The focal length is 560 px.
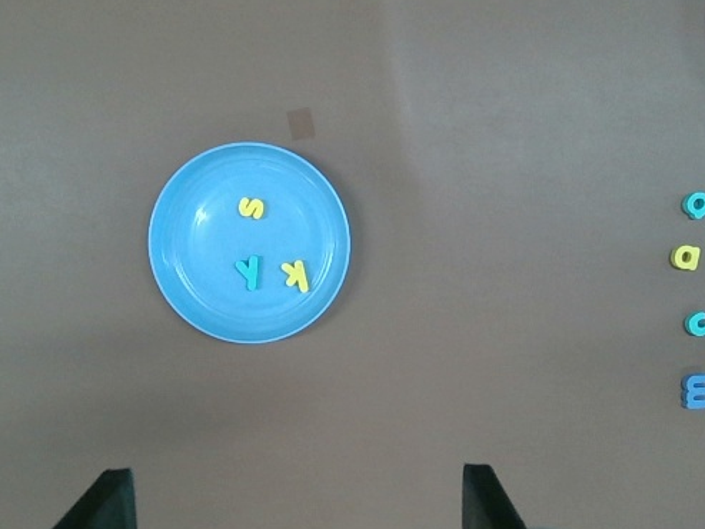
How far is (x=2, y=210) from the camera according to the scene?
1.816 feet

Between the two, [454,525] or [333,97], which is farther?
[454,525]

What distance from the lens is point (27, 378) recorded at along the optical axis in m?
0.570

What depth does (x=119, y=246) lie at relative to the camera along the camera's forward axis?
1.841ft

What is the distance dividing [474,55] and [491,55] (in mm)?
17

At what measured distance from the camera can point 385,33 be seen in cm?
55.1

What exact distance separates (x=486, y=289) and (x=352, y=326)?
0.474ft

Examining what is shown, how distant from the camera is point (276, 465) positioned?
0.588 metres

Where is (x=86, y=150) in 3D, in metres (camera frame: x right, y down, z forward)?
(-0.269, -0.115, 0.551)

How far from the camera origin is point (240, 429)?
583mm

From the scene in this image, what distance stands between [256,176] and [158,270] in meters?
0.135

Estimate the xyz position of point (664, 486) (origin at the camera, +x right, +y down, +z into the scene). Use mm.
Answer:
(337, 241, 604)

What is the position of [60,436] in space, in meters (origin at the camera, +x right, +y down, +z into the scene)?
(-0.311, 0.184, 0.577)

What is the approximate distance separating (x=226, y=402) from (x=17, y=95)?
1.239 feet

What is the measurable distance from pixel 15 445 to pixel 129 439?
123 millimetres

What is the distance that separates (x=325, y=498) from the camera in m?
0.593

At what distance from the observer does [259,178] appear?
55.3 cm

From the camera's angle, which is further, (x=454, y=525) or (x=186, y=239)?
(x=454, y=525)

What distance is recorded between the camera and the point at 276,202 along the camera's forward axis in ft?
1.829

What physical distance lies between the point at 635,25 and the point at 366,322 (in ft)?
1.320

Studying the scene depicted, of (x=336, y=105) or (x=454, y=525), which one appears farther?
(x=454, y=525)
